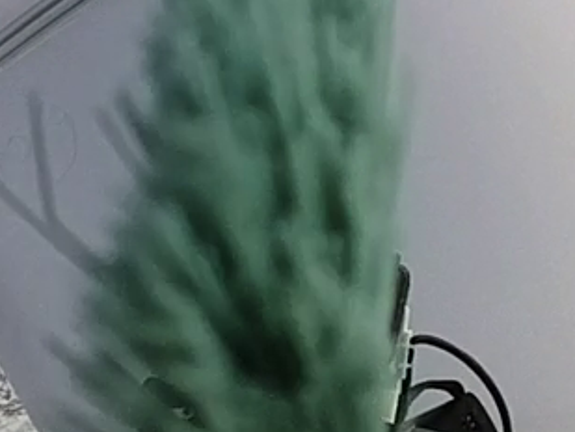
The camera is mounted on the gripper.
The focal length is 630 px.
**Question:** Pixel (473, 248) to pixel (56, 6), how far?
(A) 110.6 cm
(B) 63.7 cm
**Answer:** (B)

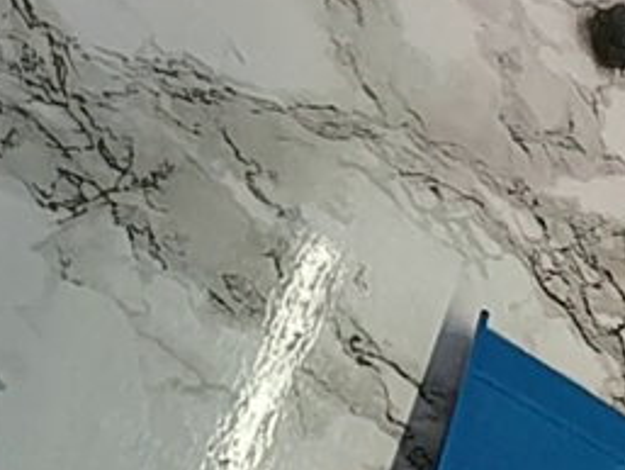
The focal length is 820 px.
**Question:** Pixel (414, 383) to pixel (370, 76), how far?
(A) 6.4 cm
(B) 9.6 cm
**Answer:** (B)

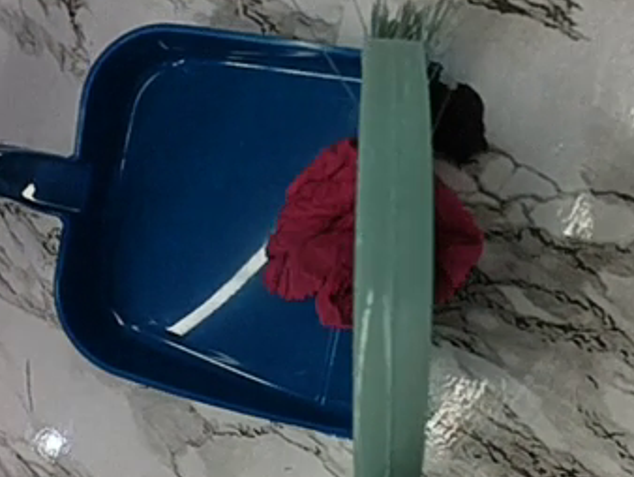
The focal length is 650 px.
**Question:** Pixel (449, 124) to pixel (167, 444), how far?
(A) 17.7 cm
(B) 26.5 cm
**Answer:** (A)

